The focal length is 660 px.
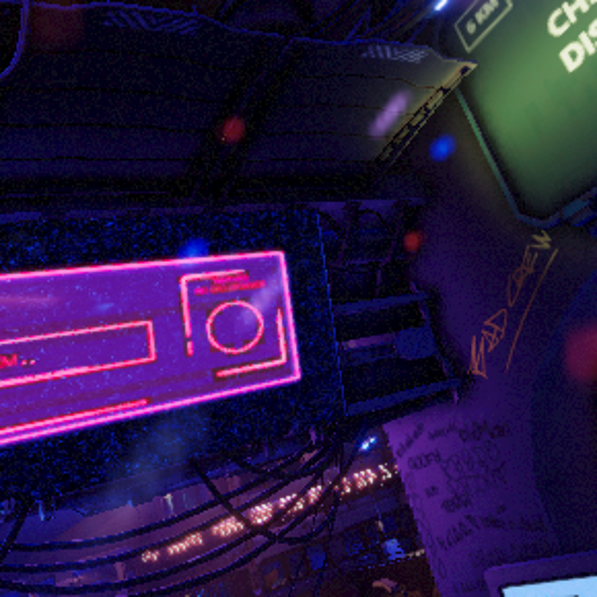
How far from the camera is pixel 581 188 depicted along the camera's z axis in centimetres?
1192

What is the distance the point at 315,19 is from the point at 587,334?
1236 cm

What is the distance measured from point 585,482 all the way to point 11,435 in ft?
39.4

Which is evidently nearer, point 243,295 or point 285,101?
point 285,101

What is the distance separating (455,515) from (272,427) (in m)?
6.56

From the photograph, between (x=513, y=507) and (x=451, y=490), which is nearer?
(x=513, y=507)

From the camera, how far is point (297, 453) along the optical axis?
1487 cm

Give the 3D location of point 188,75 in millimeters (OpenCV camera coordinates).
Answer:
(-1697, -3512, 9907)

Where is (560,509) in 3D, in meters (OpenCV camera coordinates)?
(5.70, 4.39, 14.80)

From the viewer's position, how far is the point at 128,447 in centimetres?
1172

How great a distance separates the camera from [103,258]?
1170cm

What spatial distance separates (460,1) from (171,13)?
7.98m

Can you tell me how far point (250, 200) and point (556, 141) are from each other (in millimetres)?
6238

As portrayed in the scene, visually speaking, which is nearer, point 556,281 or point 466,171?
point 556,281

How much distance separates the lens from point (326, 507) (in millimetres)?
38170

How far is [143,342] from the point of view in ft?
39.2

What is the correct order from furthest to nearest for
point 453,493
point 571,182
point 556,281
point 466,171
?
point 453,493 > point 466,171 > point 556,281 > point 571,182

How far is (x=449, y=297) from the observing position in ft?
53.2

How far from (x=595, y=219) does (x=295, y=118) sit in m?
5.96

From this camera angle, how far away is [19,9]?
7.78 m

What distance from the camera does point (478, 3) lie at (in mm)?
13295

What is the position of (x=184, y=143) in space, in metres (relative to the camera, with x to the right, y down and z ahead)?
(-2.03, -2.86, 11.65)

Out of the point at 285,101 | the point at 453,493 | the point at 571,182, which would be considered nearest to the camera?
the point at 285,101
